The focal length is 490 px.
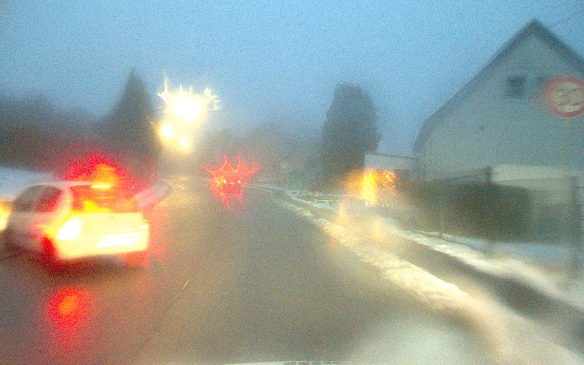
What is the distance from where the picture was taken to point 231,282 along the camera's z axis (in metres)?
7.44

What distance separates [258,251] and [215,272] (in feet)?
7.69

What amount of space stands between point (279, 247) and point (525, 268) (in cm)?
529

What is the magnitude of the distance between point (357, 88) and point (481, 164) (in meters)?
18.2

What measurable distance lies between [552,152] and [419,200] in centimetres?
1073

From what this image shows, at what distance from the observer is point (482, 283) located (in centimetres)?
729

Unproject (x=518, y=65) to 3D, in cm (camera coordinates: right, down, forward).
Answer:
(1040, -510, 2306)

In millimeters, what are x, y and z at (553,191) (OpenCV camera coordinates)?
(8973, 412, 17160)

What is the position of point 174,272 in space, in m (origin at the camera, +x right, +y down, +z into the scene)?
(-2.02, 1.47, 8.15)

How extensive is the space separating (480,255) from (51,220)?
25.7ft

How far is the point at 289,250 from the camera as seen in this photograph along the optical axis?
444 inches

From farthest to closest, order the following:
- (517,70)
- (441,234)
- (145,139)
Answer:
(145,139)
(517,70)
(441,234)

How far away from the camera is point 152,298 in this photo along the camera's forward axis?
6.48m

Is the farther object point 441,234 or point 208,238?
point 441,234

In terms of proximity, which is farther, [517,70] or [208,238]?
[517,70]

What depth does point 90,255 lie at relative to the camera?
296 inches

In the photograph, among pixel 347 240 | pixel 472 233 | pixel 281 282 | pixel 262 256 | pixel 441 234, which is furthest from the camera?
pixel 472 233

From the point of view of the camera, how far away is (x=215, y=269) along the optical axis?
8.55 metres

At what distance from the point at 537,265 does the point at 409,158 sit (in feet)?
84.7

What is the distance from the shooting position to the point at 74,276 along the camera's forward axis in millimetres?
7583

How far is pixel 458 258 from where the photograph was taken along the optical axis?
9.79 m

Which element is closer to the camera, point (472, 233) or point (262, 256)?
point (262, 256)

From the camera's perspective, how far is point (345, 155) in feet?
127
